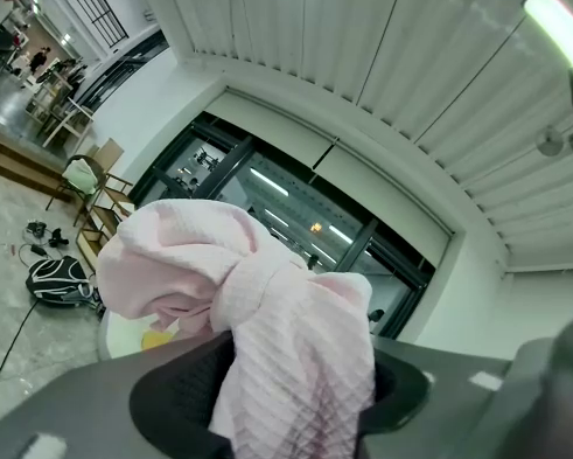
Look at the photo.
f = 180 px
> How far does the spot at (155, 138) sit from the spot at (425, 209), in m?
3.210
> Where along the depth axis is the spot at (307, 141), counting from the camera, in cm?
186.5
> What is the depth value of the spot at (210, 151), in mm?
2244
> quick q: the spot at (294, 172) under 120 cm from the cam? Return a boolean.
false
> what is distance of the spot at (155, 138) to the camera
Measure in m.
1.736
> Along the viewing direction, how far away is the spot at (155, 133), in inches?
67.2
